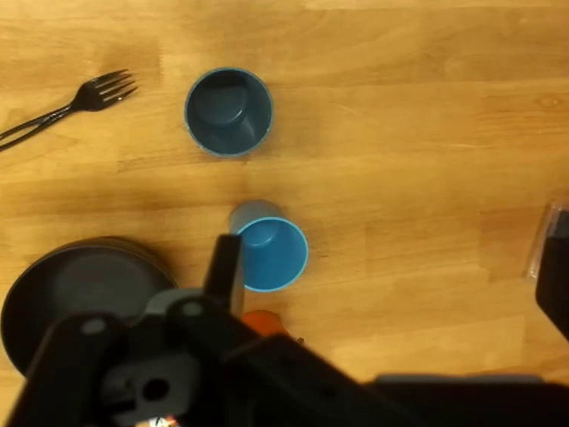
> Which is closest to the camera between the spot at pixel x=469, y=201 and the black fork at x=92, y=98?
the black fork at x=92, y=98
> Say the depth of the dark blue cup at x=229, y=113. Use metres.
0.549 metres
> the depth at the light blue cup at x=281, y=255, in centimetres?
56.9 centimetres
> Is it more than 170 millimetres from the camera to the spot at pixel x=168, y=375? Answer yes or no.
no
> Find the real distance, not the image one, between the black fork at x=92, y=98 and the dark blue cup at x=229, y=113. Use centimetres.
13.0 centimetres
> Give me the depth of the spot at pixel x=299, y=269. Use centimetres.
53.4 centimetres
